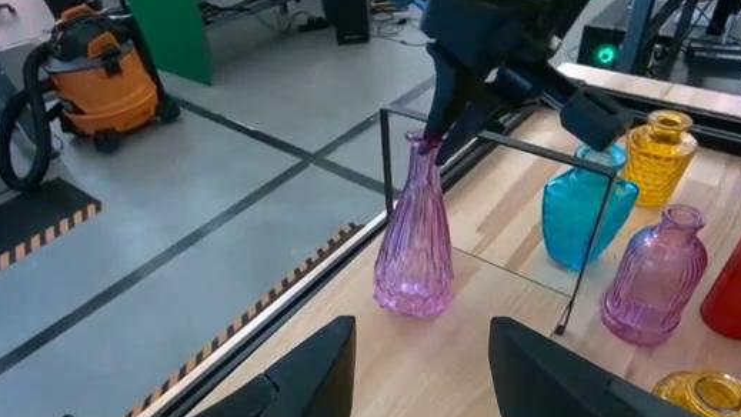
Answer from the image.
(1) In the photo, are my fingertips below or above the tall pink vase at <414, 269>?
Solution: below
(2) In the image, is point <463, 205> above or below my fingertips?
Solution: above
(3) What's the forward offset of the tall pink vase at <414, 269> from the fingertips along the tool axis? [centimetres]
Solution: 26.3 centimetres
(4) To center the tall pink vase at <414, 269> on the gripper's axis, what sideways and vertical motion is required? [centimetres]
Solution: 1.2 centimetres right, 8.6 centimetres down
